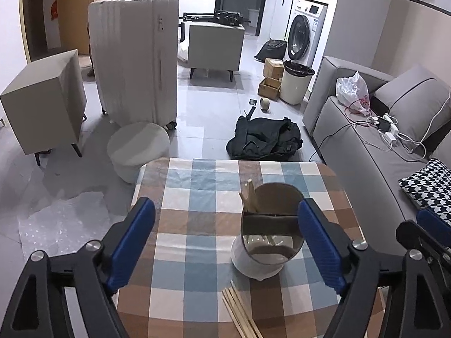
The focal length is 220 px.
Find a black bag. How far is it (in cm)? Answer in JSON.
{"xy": [264, 138], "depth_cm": 114.1}
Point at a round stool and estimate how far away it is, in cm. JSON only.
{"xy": [138, 145], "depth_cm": 84.9}
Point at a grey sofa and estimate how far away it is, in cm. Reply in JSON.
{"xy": [384, 145], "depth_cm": 77.2}
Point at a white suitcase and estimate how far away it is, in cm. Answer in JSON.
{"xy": [134, 58], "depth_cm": 79.2}
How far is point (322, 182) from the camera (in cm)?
59.0
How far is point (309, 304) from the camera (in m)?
0.329
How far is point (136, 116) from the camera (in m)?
0.975
